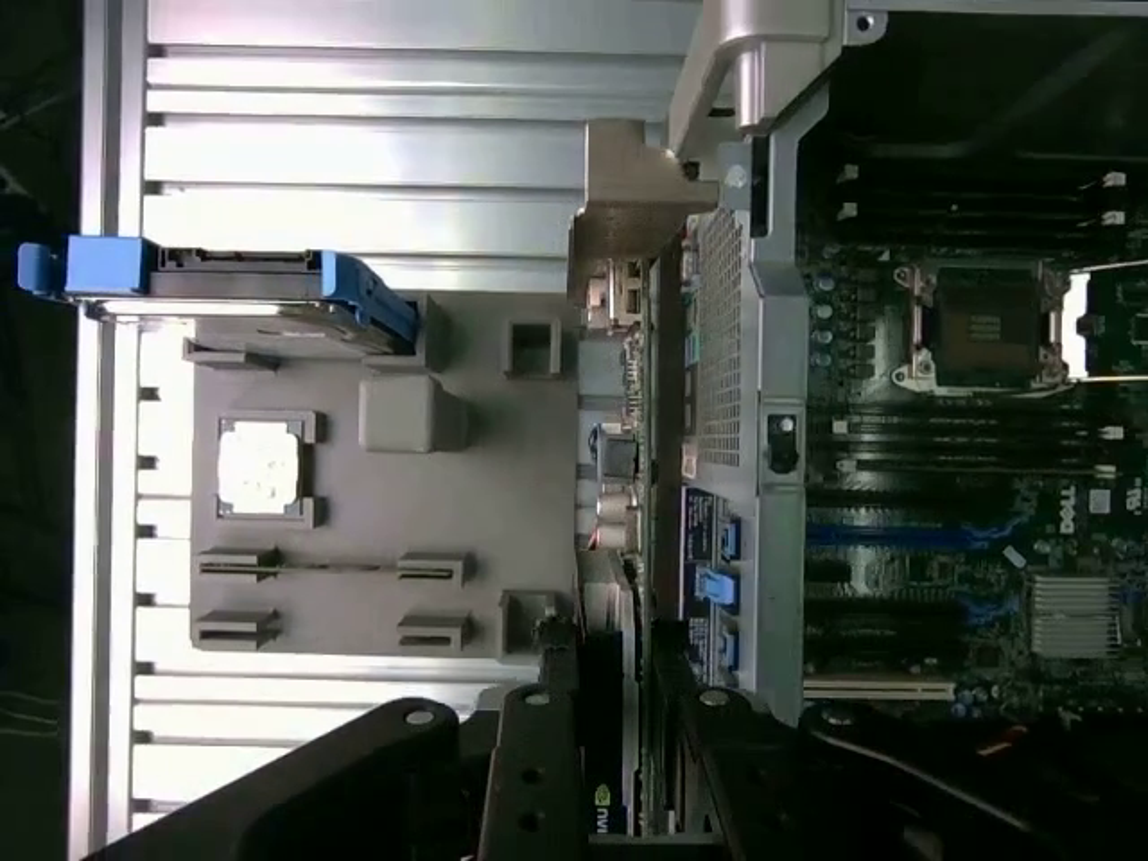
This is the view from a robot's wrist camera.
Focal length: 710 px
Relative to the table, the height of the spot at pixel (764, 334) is 16.5 cm.
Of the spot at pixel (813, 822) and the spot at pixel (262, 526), the spot at pixel (262, 526) is lower.
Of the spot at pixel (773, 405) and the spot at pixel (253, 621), the spot at pixel (773, 405) is higher.
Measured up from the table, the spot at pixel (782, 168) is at 14.9 cm.
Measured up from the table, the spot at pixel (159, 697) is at 0.0 cm.
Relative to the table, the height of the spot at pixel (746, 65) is 15.7 cm.
